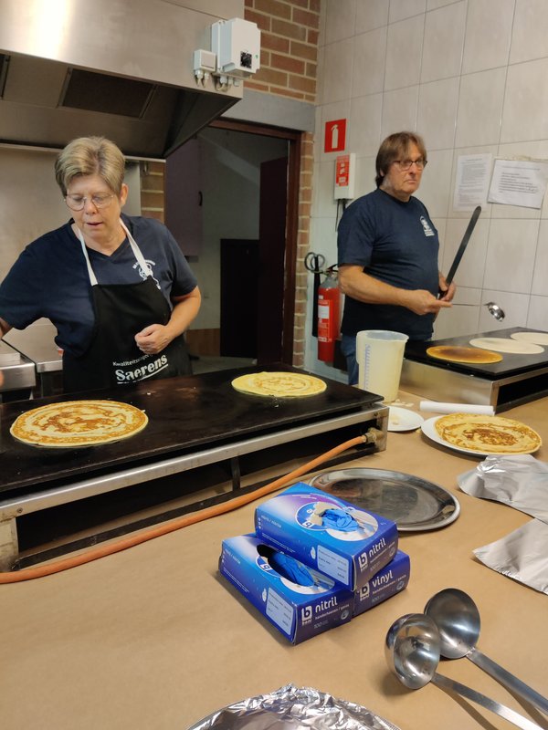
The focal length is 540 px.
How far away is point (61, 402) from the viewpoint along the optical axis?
1137 mm

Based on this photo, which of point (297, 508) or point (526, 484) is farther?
point (526, 484)

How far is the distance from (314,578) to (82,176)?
1305 millimetres

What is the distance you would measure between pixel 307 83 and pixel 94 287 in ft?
9.21

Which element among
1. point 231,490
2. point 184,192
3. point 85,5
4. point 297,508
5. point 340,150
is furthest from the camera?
point 184,192

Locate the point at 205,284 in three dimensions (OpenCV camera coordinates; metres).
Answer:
(-0.73, -0.86, 5.71)

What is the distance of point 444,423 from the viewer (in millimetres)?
1362

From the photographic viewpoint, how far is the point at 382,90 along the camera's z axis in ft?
10.8

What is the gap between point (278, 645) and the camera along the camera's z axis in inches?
26.4

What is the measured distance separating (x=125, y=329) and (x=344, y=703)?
132cm

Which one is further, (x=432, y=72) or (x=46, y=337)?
(x=432, y=72)

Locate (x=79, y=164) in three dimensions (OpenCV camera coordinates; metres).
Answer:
(-0.54, -0.56, 1.50)

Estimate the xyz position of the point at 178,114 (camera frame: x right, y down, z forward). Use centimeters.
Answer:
(-41, -107, 230)

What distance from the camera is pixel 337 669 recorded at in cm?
64

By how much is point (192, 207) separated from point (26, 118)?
10.8 ft

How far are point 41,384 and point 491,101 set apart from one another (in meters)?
2.56

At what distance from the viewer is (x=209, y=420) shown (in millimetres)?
1031

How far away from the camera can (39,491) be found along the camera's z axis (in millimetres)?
799

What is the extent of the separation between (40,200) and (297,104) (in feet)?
6.69

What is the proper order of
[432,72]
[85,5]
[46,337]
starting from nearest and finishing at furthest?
[85,5]
[46,337]
[432,72]

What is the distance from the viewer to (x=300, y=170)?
383cm

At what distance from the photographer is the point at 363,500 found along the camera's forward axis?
1.00 meters
